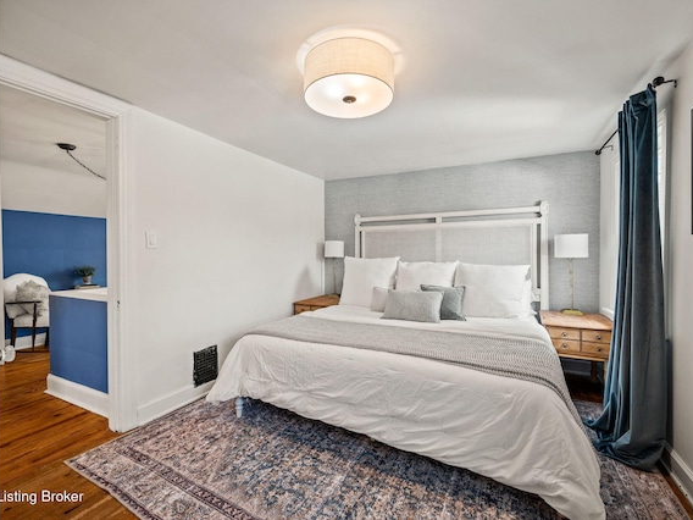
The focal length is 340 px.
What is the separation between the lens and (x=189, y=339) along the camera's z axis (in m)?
2.88

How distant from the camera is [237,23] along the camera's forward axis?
1.56 meters

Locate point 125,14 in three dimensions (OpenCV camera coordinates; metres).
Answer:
(-0.99, -1.09, 1.50)

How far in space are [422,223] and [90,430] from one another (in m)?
3.68

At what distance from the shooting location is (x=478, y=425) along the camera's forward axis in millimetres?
1764

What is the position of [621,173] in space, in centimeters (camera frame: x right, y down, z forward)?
(182, -57, 234)

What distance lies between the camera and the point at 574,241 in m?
3.22

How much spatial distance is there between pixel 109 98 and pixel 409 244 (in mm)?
3218

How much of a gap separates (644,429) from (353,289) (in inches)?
98.8

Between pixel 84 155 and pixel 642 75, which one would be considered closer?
pixel 642 75

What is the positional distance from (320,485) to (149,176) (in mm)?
2388

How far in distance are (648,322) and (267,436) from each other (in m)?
2.44

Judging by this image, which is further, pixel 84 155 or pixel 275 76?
pixel 84 155

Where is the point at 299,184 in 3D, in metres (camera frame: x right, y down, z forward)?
(-0.60, -0.95, 4.33)

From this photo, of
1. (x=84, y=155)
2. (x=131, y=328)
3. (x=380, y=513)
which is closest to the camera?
(x=380, y=513)

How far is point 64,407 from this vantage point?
2771 millimetres

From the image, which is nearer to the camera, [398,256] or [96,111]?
[96,111]

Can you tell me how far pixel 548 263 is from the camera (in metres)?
3.63

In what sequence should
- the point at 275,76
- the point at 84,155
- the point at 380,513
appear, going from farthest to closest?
the point at 84,155 > the point at 275,76 > the point at 380,513

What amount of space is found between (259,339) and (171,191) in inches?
54.8

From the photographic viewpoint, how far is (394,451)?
2.19 m

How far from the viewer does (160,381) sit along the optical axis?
2.63 metres

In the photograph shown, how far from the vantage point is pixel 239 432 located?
238cm
